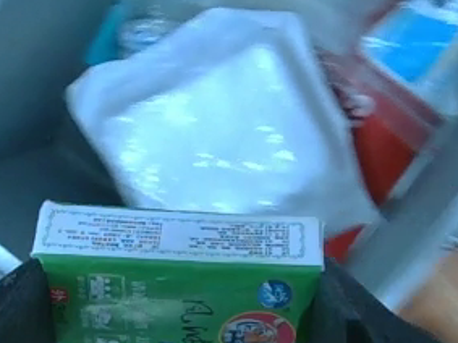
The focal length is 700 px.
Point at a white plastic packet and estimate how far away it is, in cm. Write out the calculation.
Location: (211, 122)
Edge pixels: (120, 193), (332, 96)
Span in pixels = √((332 − 120)² + (193 − 96)²) = 233 px
Real span ≈ 9.2 cm
Distance = focal length × real span ÷ span in pixels = 700 × 9.2 ÷ 233 = 27.6 cm
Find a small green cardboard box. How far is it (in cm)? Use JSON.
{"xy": [182, 285], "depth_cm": 13.2}
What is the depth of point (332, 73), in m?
0.273
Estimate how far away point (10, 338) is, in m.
0.105
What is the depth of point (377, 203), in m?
0.299
